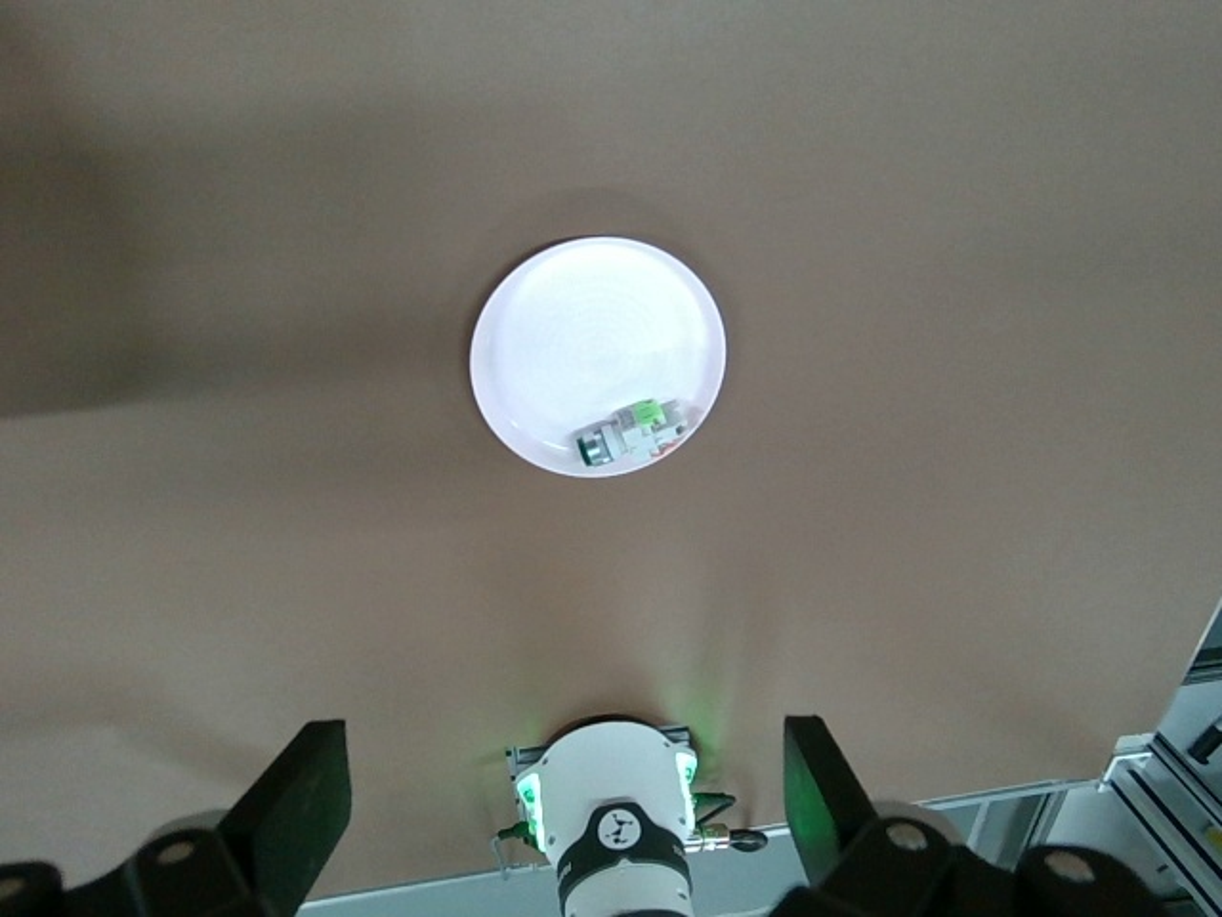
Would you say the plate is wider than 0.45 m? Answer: no
